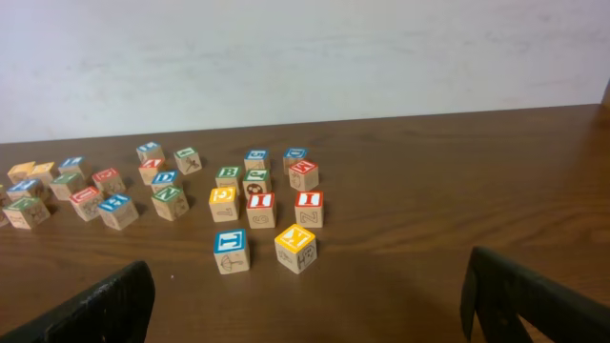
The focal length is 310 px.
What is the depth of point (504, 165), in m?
0.442
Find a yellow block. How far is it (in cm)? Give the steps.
Pixel: (295, 237)
Edges: (284, 246), (306, 229)
Apparent size = sqrt((306 - 284)**2 + (246 - 229)**2) = 28 px
Actual size ~ 2.8 cm
Depth = focal length * actual size / apparent size = 310 * 2.8 / 28 = 31.0 cm
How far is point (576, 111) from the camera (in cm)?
57.8
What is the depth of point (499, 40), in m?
0.547
